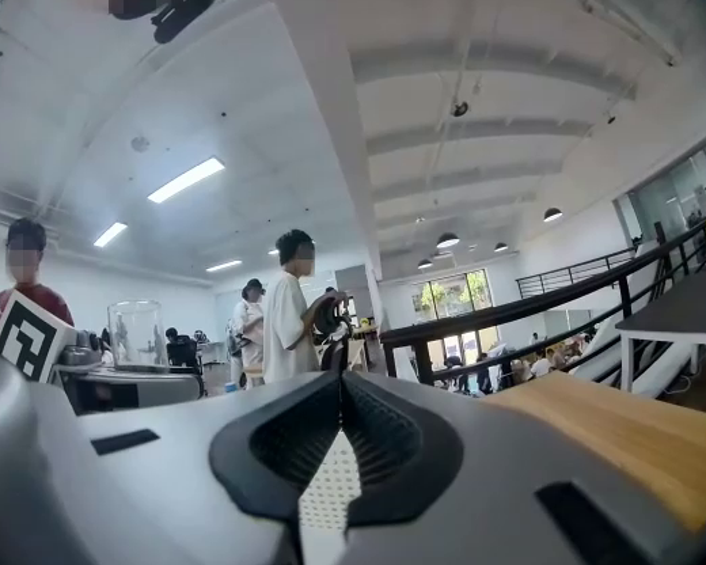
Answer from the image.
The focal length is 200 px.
How far off is the surface at (361,291) from whoever took this picture?
Options: 1003 centimeters | 169 centimeters | 554 centimeters | 306 centimeters
554 centimeters
What depth does the camera see the surface at (192,133) at?
Options: 1629 centimeters | 378 centimeters | 182 centimeters | 785 centimeters
182 centimeters
I need to know: is the surface at (403,171) nearer the camera than the surface at (352,178) is?
Options: Yes | No
No
What distance separates the surface at (508,143) from the camera?
Options: 301 centimeters | 215 centimeters | 593 centimeters | 423 centimeters
301 centimeters
What's the depth of the surface at (220,200) in this frame?
Options: 592 centimeters | 331 centimeters
331 centimeters
What's the camera depth reading for the surface at (395,163)?
Options: 343 centimeters | 210 centimeters | 919 centimeters | 561 centimeters
343 centimeters
